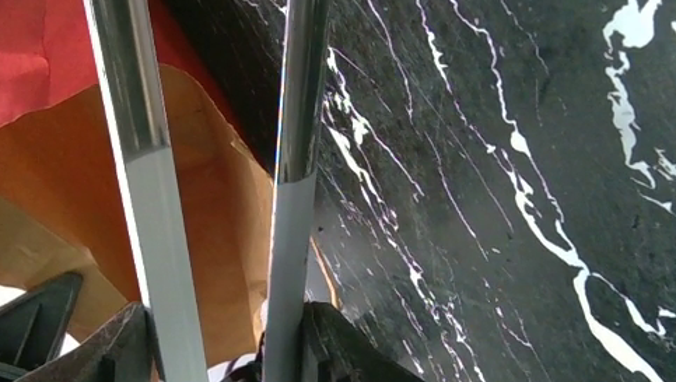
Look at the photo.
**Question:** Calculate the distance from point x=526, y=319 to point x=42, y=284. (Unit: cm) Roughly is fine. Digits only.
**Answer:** 35

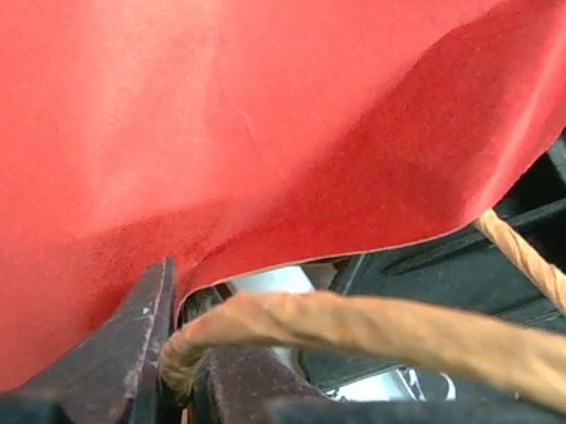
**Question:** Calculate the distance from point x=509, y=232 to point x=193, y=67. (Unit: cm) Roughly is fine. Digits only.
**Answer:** 9

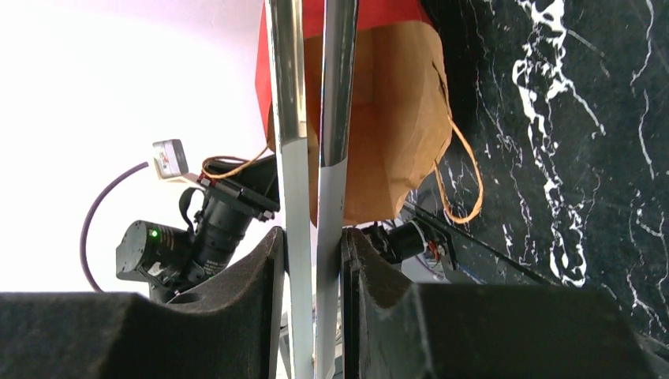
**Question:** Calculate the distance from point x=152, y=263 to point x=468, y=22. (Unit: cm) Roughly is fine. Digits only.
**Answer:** 39

